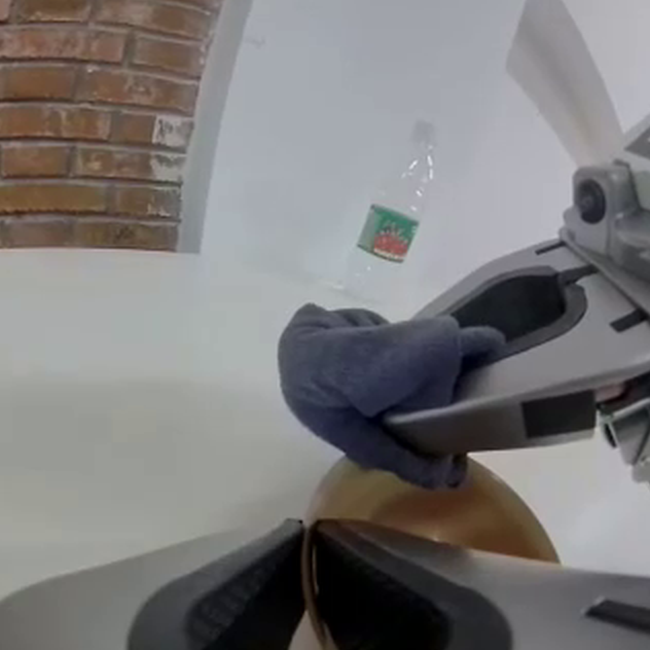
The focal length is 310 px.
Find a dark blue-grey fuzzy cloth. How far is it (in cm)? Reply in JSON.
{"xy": [350, 367], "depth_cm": 9.9}
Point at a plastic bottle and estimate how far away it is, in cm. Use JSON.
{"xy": [379, 254], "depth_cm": 34.5}
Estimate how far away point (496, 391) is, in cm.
8.6
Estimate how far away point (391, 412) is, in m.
0.104
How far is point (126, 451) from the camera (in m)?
0.144
